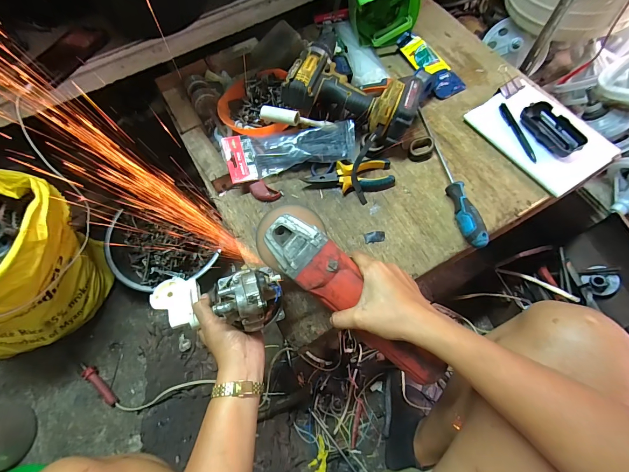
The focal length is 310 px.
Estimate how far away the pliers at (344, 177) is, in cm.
54.0
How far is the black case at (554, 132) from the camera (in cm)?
54.2
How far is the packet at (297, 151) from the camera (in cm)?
53.7
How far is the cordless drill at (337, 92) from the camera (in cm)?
53.5
